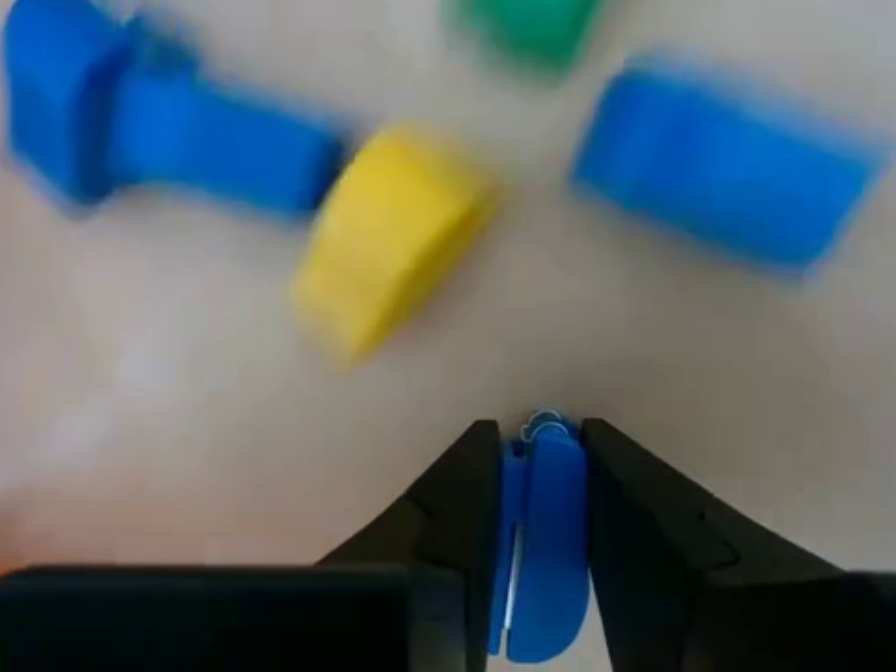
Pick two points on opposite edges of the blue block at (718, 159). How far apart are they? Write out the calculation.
Actual size ≈ 3.7 cm
Edges: (598, 109), (848, 213)
Size in pixels = √((848 - 598)² + (213 - 109)²) = 271 px
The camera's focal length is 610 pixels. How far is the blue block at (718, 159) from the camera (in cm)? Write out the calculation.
Depth = focal length · actual size / size in pixels = 610 · 3.7 / 271 = 8.3 cm
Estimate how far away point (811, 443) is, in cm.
10.3
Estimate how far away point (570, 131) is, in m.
0.10
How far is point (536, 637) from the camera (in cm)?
9.0
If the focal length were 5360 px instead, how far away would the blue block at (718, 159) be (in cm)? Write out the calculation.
Depth = focal length · actual size / size in pixels = 5360 · 3.7 / 271 = 73.2 cm
